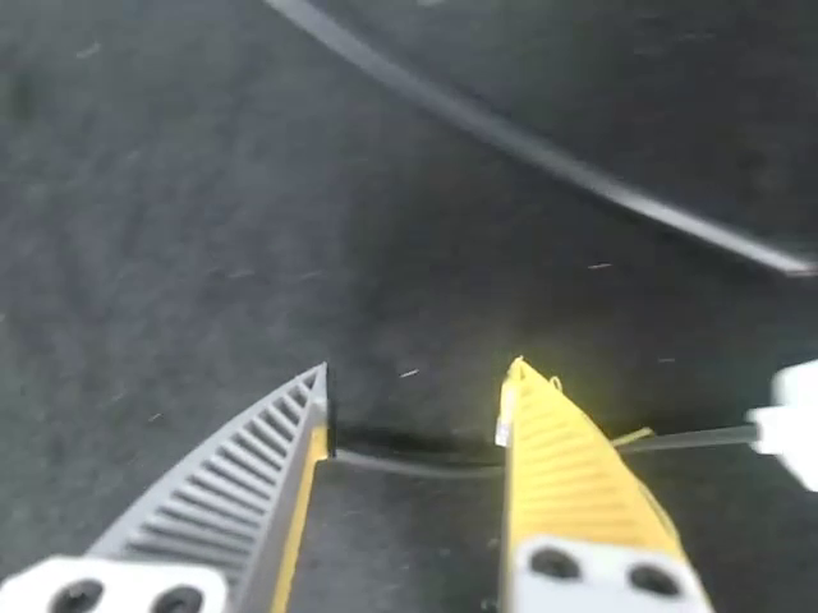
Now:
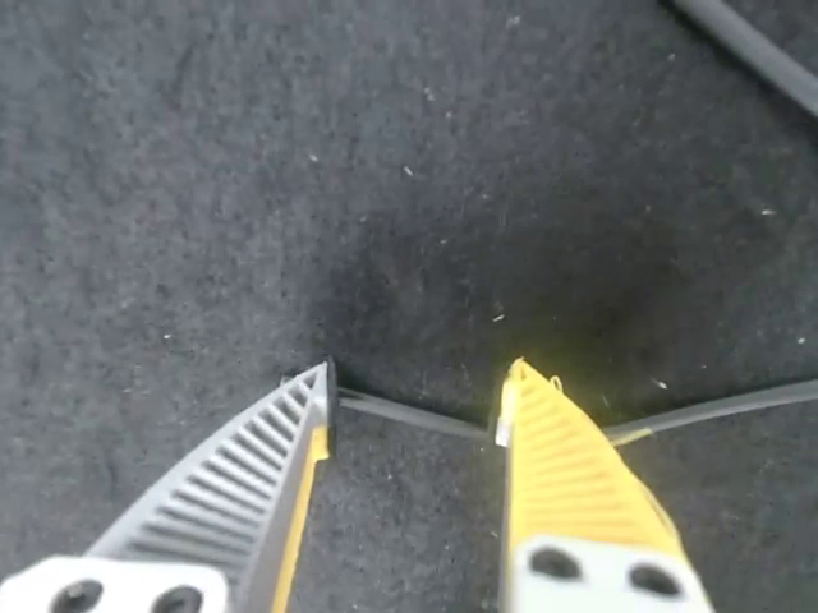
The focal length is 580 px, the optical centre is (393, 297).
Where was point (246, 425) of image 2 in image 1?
on the gripper
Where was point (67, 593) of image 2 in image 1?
on the gripper
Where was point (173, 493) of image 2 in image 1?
on the gripper
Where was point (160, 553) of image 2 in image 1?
on the gripper
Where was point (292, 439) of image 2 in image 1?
on the gripper
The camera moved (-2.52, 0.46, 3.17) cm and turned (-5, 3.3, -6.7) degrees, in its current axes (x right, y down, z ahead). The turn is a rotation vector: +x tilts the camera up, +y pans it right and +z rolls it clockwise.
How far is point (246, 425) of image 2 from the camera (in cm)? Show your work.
In image 1: it moves with the camera, so can't triangulate
Depth ≈ 10.2 cm
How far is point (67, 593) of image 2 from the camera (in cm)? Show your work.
In image 1: it moves with the camera, so can't triangulate
Depth ≈ 6.9 cm
